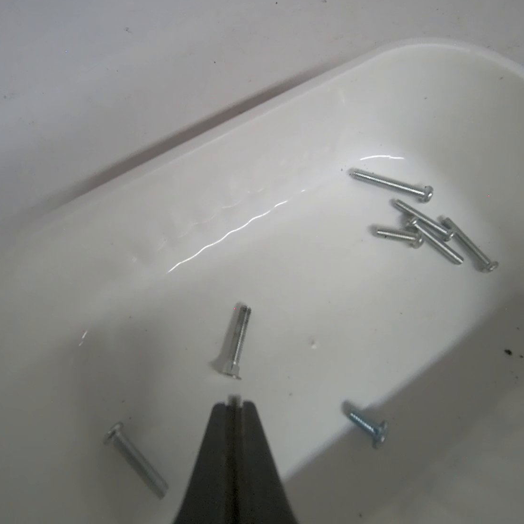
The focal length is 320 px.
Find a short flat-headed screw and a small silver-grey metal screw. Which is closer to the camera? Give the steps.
Short flat-headed screw: pixel (443, 233), depth ≈ 17.4 cm
Small silver-grey metal screw: pixel (115, 436), depth ≈ 14.1 cm
Depths: 14.1 < 17.4
Answer: small silver-grey metal screw
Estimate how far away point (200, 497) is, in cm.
6.2
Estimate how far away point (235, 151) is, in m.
0.141
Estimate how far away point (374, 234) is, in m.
0.176
